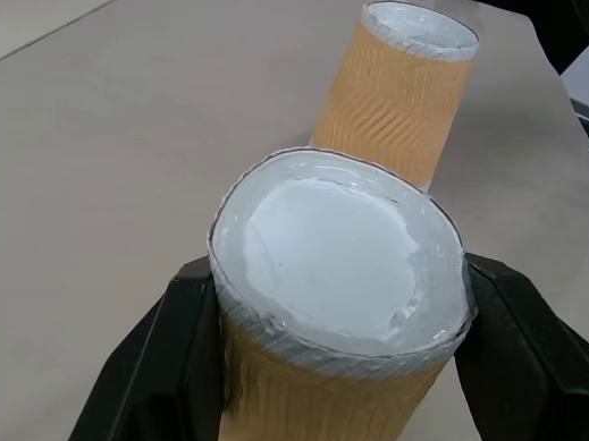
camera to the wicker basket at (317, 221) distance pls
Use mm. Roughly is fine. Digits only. Not found.
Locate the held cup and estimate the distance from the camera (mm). (337, 304), 74 millimeters
